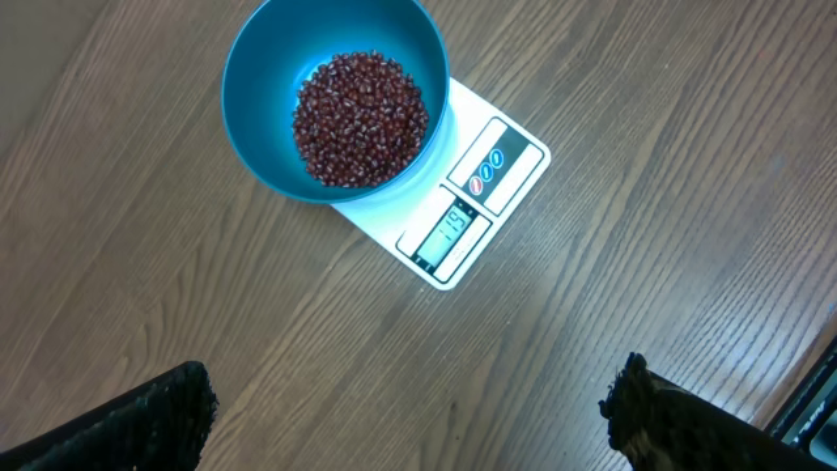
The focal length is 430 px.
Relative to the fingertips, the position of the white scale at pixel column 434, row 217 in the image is higher.
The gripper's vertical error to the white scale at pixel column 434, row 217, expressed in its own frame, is 7.4 centimeters down.
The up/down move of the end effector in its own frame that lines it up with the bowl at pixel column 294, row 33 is 6.9 centimeters up.
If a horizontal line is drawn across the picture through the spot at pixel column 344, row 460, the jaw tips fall above it.
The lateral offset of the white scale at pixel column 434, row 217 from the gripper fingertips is 1.2 centimeters right.
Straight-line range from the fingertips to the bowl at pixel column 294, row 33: 32.6 centimeters.
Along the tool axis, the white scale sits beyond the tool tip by 26.3 centimeters.
